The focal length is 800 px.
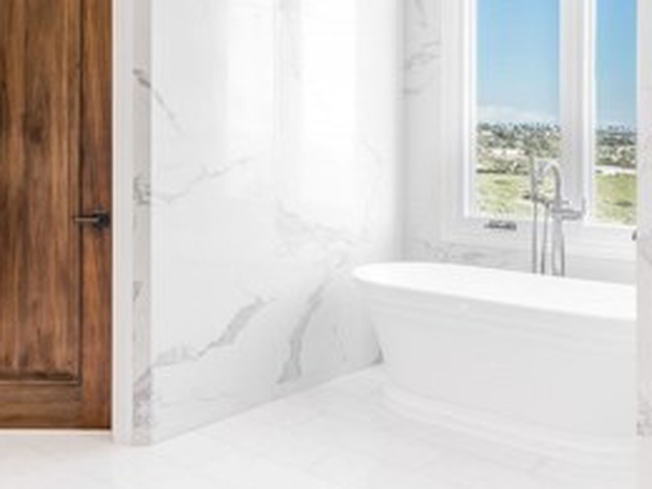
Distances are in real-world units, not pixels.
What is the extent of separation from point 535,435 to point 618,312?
0.64m

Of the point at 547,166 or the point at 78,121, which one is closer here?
the point at 78,121

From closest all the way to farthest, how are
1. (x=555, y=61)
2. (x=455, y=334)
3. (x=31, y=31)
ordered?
(x=31, y=31) < (x=455, y=334) < (x=555, y=61)

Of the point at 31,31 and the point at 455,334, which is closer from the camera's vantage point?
the point at 31,31

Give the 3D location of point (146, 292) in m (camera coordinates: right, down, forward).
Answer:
(-0.70, 0.19, 3.12)

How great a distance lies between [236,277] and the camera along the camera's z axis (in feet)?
11.6

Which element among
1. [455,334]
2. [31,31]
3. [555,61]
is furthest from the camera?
[555,61]

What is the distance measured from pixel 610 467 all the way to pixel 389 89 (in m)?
2.11

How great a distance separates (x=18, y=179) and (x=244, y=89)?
106 cm

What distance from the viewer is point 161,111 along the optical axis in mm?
3080

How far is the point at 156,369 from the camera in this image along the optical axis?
3.19 m

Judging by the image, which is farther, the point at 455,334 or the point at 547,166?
the point at 547,166

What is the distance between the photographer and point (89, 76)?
302 cm

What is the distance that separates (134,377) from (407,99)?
90.7 inches

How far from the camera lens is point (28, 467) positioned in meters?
2.88

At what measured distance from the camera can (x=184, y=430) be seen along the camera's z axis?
3342 mm

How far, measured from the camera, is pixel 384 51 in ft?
14.5

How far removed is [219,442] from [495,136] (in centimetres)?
221

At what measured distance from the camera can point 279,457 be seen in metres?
3.20

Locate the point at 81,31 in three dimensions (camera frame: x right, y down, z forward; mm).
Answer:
(-960, -839, 2998)

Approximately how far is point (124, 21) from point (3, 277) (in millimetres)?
1132

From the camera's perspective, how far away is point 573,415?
133 inches

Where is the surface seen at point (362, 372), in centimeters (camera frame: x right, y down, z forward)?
(15, 64, 439)
